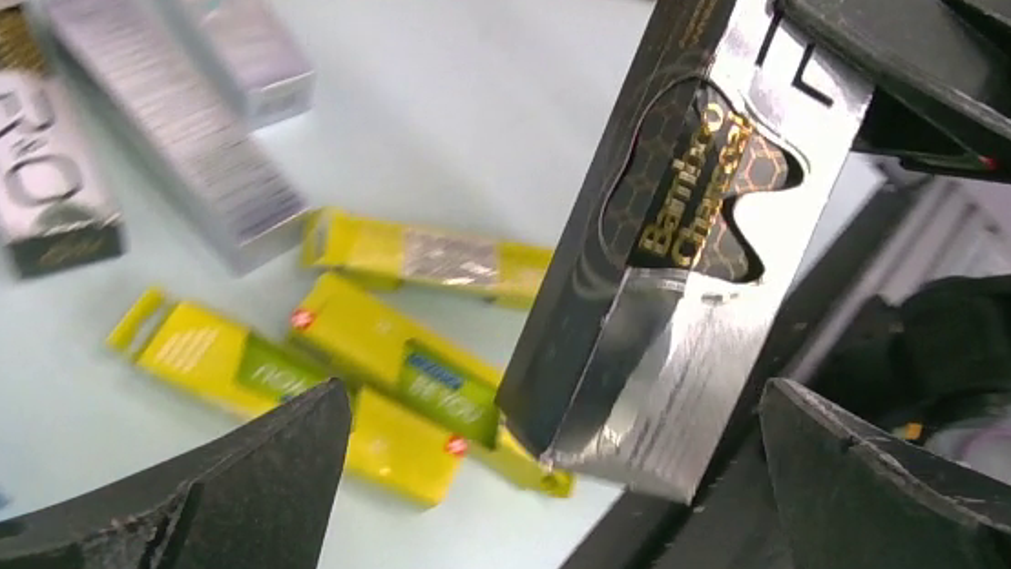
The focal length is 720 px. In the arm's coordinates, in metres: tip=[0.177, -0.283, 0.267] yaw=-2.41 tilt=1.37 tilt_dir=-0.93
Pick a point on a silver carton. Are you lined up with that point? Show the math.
Silver carton: pixel (216, 170)
Spot straight below the gripper: (355, 557)
Error right in the picture ≈ -0.100 m
Error up in the picture ≈ 0.179 m
Picture right, in the arm's axes = (cos(yaw), sin(yaw)) = (cos(-2.41), sin(-2.41)) = (-0.744, -0.668)
Picture up, in the arm's axes = (-sin(yaw), cos(yaw)) = (0.668, -0.744)
Move = error right × picture right + error up × picture up = -0.100 × (-0.744, -0.668) + 0.179 × (0.668, -0.744) = (0.194, -0.066) m
New position = tip + move = (0.177, -0.283) + (0.194, -0.066) = (0.371, -0.349) m
Length of the move = √(0.194² + (-0.066)²) = 0.205 m
Lined up (within 0.02 m)? 0.205 ≥ 0.02, so no
